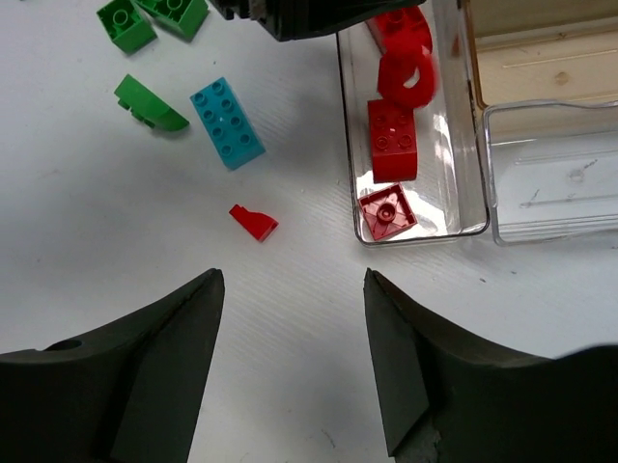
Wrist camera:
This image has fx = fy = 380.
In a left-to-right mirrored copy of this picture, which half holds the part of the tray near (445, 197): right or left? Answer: left
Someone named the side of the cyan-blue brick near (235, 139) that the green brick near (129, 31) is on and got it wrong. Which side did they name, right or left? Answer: right
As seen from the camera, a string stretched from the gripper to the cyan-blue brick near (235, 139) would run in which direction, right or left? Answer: left
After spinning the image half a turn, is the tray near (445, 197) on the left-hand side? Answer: yes
